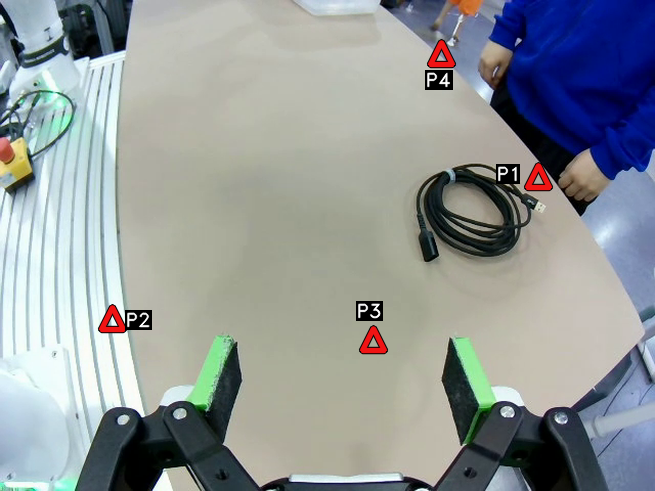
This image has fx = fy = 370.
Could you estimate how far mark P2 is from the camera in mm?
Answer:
454 mm.
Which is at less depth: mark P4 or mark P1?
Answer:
Mark P1.
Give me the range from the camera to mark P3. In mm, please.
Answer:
339 mm.
